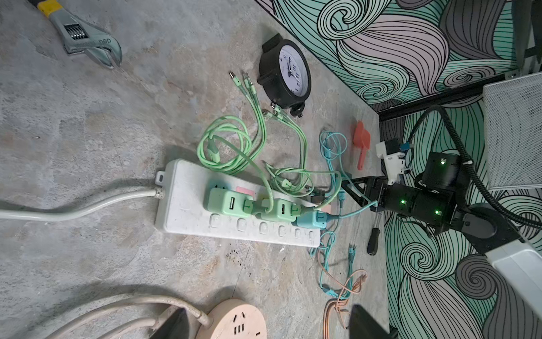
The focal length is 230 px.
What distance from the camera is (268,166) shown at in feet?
1.306

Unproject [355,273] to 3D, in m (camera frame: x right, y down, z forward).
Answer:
(0.224, 0.259, 0.585)

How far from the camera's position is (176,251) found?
0.269m

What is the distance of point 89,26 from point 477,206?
0.570m

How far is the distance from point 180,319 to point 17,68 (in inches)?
10.00

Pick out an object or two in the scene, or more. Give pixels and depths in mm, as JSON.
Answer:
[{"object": "power strip", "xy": [189, 203], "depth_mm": 257}]

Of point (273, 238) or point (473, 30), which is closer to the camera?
point (273, 238)

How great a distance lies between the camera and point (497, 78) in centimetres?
68.5

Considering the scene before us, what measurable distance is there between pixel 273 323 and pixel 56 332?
285mm

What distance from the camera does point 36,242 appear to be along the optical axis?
0.187 m

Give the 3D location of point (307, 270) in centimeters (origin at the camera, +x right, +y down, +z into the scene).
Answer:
(7.3, 19.1, 44.3)

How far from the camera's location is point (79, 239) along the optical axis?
0.207 metres

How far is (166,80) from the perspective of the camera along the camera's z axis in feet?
0.957

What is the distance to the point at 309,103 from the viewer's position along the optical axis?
0.525 m

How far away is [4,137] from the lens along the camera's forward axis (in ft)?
0.608

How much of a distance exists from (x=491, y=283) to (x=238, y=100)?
0.836 metres

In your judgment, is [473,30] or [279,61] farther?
[473,30]

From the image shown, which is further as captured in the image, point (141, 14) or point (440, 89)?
point (440, 89)
